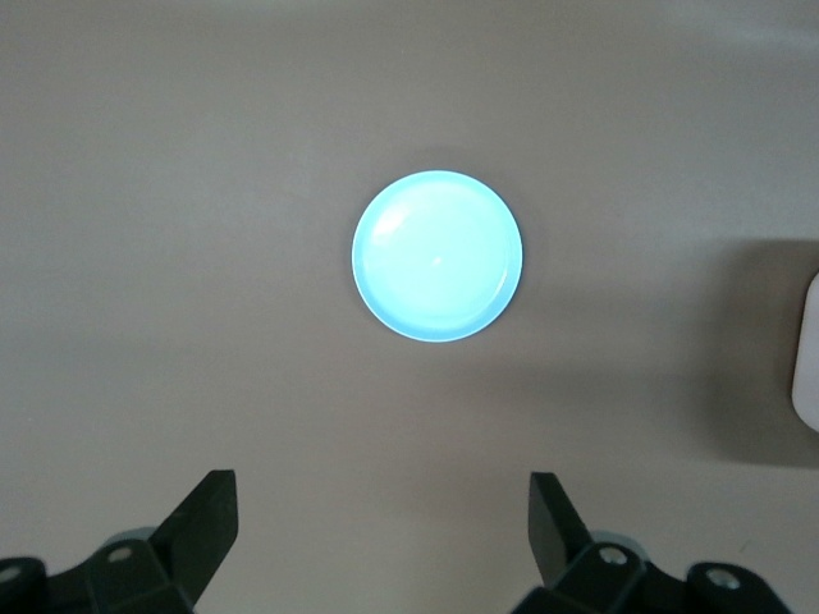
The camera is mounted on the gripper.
Query: Move the end effector until it points at the light blue plate @ x=437, y=243 — how far in each direction, sideways and vertical? No need to be exact.
Result: 0.04 m right, 0.10 m up
Query: Determine the axial distance between the fingertips and the light blue plate @ x=437, y=243. No need to be exact.
Result: 0.40 m
